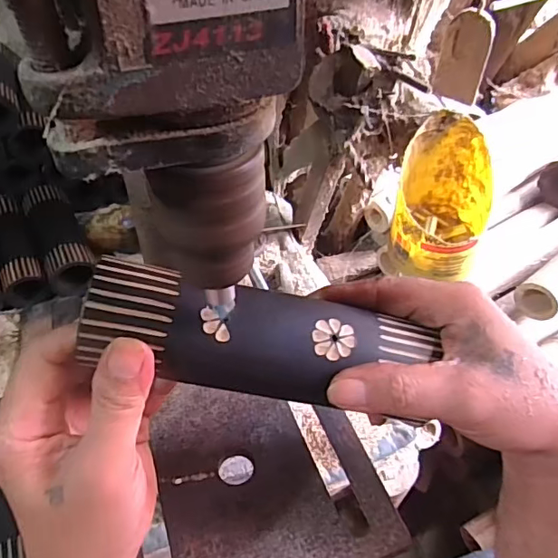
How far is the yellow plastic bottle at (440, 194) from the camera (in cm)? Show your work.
Opposite edges: (457, 112), (429, 278)
Physical span: about 16.6 cm
Apparent span = sqrt((457 - 429)^2 + (278 - 112)^2) = 168 px
Focal length: about 510 px
Distance = focal length * physical span / apparent span = 510 * 16.6 / 168 = 50.4 cm
